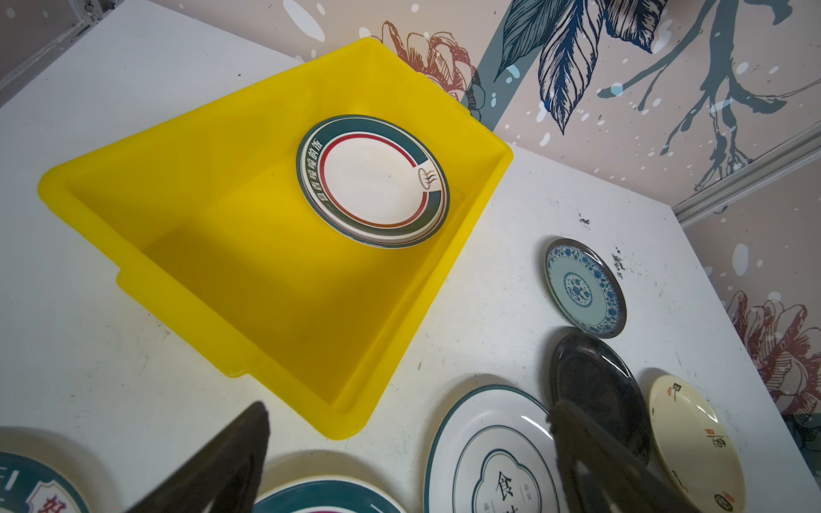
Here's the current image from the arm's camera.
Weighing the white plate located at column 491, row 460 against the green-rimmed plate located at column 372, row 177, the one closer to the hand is the white plate.
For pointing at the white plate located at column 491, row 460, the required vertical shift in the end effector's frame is down.
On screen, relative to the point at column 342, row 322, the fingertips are lower.
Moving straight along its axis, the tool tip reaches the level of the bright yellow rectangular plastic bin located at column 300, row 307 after 170 mm.
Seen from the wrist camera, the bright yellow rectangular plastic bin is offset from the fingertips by 107 mm left.
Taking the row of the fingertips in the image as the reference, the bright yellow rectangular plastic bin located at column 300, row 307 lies above it.
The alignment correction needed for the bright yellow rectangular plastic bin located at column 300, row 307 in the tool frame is 107 mm left and 88 mm down.
